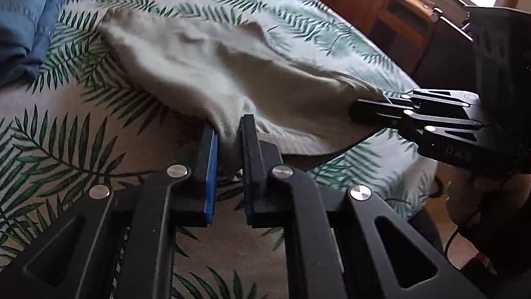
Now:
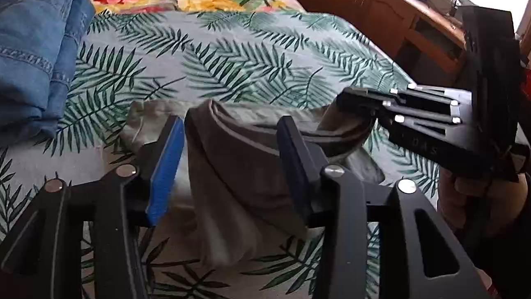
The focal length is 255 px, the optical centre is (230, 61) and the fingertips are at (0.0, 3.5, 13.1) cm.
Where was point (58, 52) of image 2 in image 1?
[42, 10]
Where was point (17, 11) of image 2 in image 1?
out of view
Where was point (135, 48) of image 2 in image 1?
[108, 12]
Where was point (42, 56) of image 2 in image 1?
[29, 8]
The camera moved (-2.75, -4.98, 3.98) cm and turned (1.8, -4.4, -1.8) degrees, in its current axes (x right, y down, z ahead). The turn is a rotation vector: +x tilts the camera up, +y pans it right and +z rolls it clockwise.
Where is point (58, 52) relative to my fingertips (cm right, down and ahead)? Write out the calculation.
Same point in image 1: (42, 10)
Lens distortion: too large to triangulate
Depth ≈ 21.6 cm
Right of the camera ≈ -17.4 cm
Down from the camera ≈ -0.9 cm
Offset = (right, down, depth) − fingertips = (-17.4, -0.9, 21.6) − (0.0, 3.5, 13.1) = (-17.4, -4.4, 8.5) cm
Between the fingers? no
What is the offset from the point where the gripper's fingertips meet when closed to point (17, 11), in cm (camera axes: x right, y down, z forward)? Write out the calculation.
Same point in image 1: out of view, so can't triangulate
Depth ≈ 17.4 cm
Right of the camera ≈ -20.2 cm
Down from the camera ≈ -4.8 cm
Offset = (right, down, depth) − fingertips = (-20.2, -4.8, 17.4) − (0.0, 3.5, 13.1) = (-20.2, -8.3, 4.3) cm
Between the fingers? no
